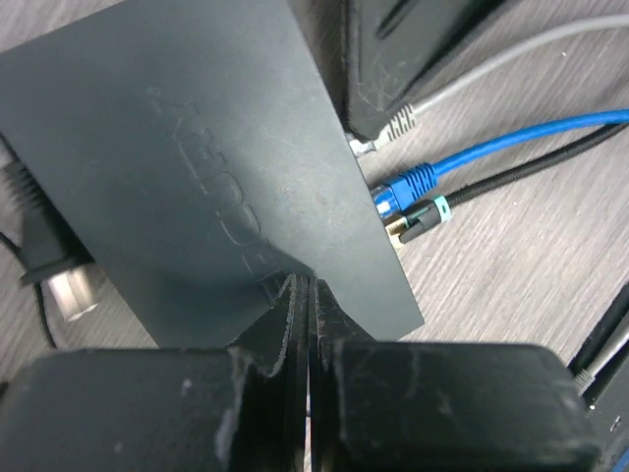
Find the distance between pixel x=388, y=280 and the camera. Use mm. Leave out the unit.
160

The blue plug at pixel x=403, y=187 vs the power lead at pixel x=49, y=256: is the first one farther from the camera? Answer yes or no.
yes

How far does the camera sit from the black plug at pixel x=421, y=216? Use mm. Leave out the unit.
176

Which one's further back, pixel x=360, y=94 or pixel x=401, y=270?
pixel x=401, y=270

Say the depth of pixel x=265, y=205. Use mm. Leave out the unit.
140

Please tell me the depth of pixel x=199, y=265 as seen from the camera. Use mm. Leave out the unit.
139

